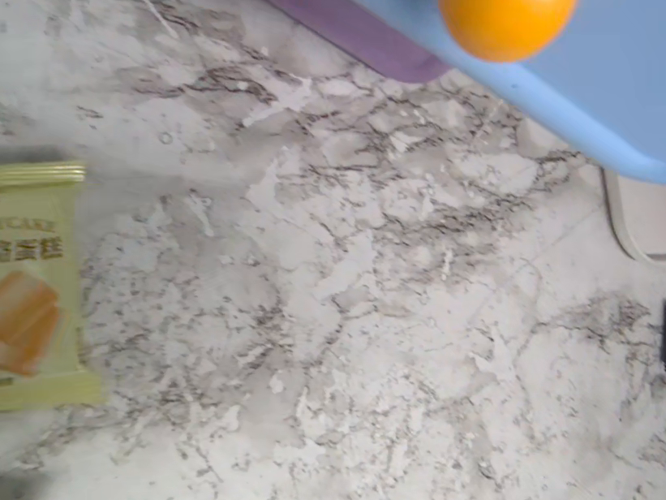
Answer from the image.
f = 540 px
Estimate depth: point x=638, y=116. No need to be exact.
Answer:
about 133 mm
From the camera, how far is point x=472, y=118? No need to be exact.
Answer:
about 340 mm
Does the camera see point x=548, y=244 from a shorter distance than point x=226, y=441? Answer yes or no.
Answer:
no
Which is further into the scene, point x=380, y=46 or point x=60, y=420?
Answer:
point x=380, y=46
